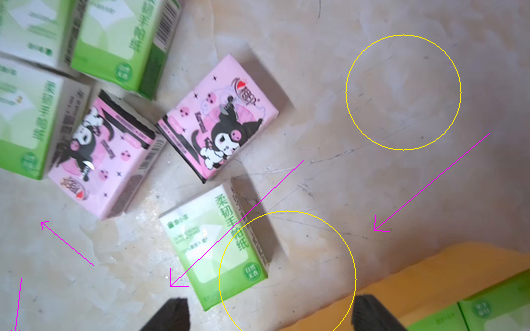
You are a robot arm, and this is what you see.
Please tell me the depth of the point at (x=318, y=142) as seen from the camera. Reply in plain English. I'd estimate 20.8 centimeters.
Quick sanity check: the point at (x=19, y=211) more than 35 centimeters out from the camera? no
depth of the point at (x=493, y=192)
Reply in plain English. Roughly 20.3 centimeters.
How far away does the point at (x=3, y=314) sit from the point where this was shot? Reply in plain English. Estimated at 21.5 centimeters.
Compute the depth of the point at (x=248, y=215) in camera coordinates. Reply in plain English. About 21.0 centimeters.
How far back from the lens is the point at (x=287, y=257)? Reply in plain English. Somewhere near 20.9 centimeters.
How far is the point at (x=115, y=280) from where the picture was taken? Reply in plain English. Approximately 21.2 centimeters.
